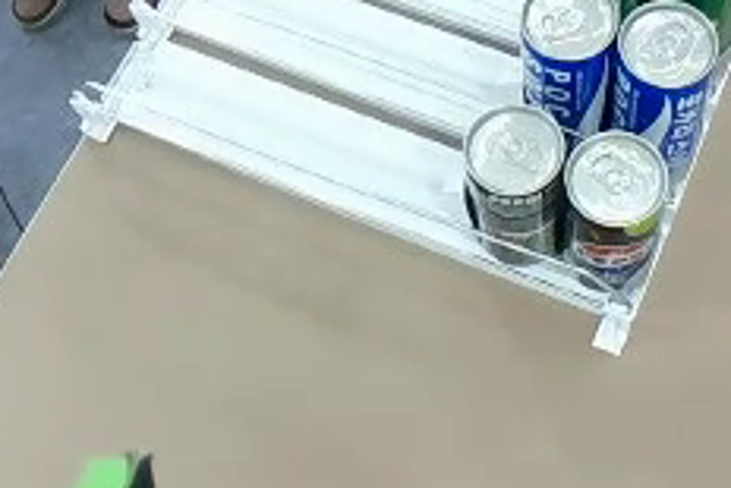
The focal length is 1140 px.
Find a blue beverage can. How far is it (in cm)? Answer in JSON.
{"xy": [568, 14], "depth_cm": 58.6}
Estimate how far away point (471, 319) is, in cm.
66.2
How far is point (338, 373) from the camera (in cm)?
65.2
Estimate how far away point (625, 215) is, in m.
0.55
